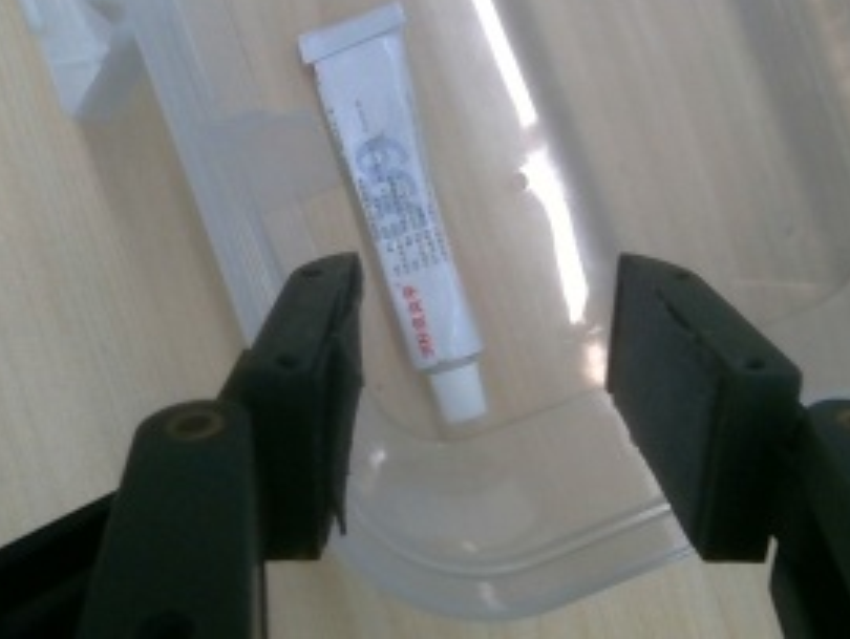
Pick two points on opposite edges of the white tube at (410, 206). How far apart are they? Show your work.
Actual span ≈ 12.8 cm
Edge pixels: (349, 22), (479, 413)
Apparent span = √((479 − 349)² + (413 − 22)²) = 412 px
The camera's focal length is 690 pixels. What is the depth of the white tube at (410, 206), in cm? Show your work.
Distance = focal length × actual span ÷ apparent span = 690 × 12.8 ÷ 412 = 21.4 cm
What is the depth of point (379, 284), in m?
0.22
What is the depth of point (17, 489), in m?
0.22
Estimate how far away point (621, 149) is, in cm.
22.4
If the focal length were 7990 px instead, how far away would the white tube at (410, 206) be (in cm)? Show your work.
Distance = focal length × actual span ÷ apparent span = 7990 × 12.8 ÷ 412 = 248.2 cm
